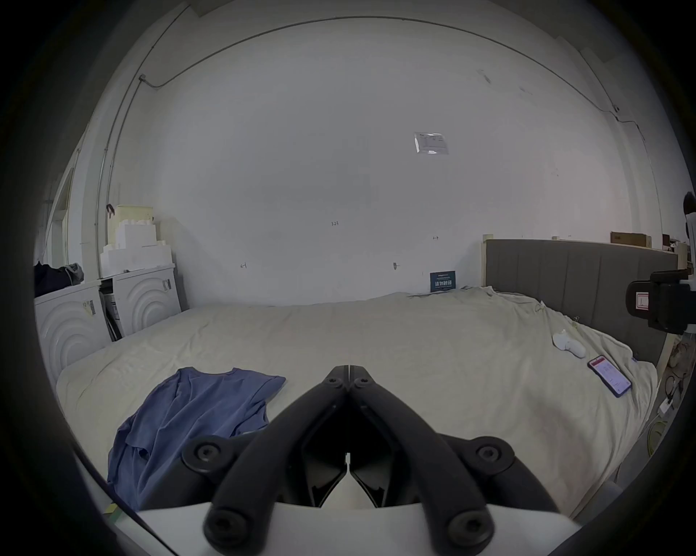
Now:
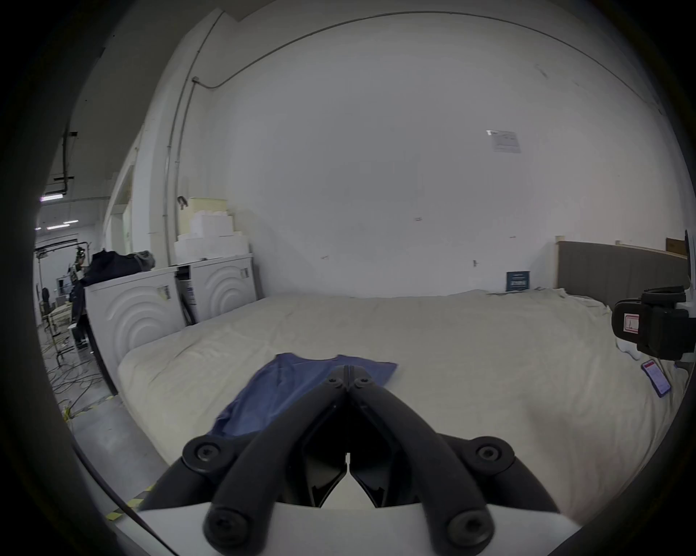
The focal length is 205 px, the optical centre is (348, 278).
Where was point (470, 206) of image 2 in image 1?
[389, 209]
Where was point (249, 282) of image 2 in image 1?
[172, 294]
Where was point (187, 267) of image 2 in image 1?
[110, 280]
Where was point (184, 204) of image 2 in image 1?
[111, 213]
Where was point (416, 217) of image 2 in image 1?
[332, 221]
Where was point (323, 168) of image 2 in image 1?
[243, 173]
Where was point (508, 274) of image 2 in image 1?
[432, 275]
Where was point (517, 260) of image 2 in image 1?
[441, 260]
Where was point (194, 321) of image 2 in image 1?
[119, 337]
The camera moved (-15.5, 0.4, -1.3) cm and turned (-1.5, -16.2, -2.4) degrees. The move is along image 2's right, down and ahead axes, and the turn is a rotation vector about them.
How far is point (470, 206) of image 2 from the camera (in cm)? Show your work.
In image 1: (389, 209)
Lens distortion: too large to triangulate
Depth by eye ≈ 104.4 cm
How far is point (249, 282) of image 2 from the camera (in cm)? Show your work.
In image 1: (172, 294)
Lens distortion: too large to triangulate
Depth by eye ≈ 145.1 cm
